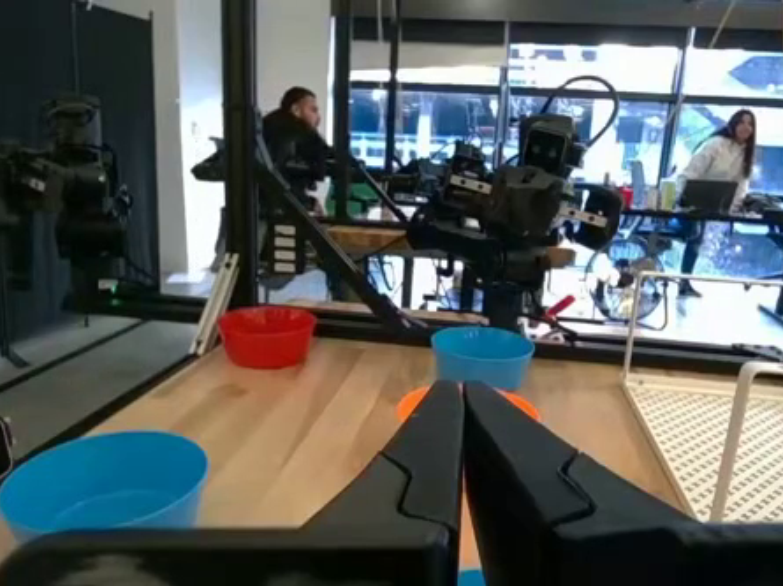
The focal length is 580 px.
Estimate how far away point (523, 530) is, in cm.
7.2
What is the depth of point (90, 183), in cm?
75.1
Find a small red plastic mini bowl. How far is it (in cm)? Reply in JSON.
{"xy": [271, 349], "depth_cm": 66.3}
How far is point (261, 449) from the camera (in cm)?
49.3
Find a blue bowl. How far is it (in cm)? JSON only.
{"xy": [115, 481], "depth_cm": 40.6}
